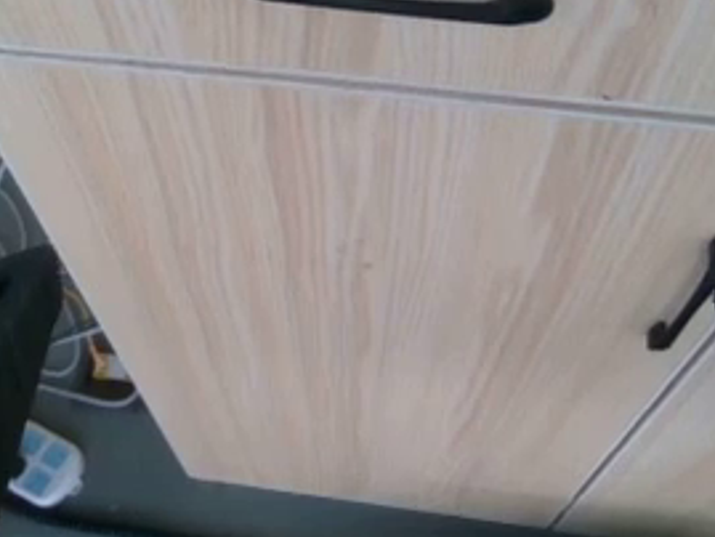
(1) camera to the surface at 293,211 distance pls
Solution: 48.5 centimeters.
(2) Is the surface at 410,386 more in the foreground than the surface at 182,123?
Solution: No.
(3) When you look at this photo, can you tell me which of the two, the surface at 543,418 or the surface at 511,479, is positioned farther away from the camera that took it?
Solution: The surface at 511,479.
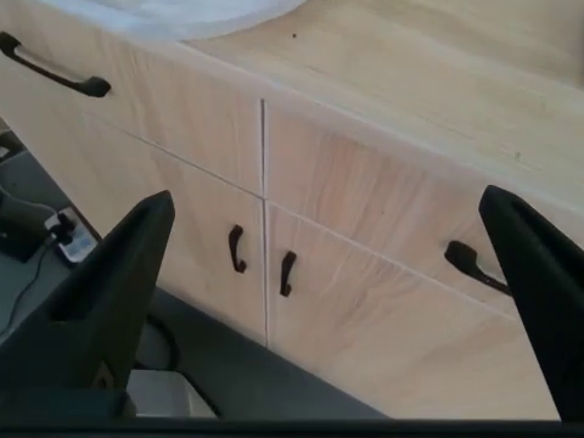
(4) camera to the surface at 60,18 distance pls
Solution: 31.3 centimeters.
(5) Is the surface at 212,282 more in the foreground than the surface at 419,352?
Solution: No.
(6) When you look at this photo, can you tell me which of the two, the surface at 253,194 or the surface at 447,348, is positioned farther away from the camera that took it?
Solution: The surface at 447,348.
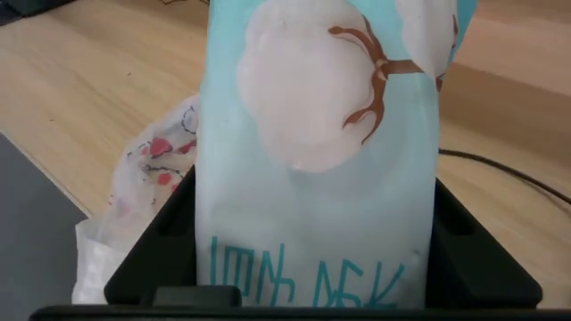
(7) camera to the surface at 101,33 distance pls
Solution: 61.5 centimeters.
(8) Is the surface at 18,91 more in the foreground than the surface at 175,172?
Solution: No.
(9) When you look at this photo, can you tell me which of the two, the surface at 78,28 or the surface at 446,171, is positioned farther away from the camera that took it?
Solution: The surface at 78,28.
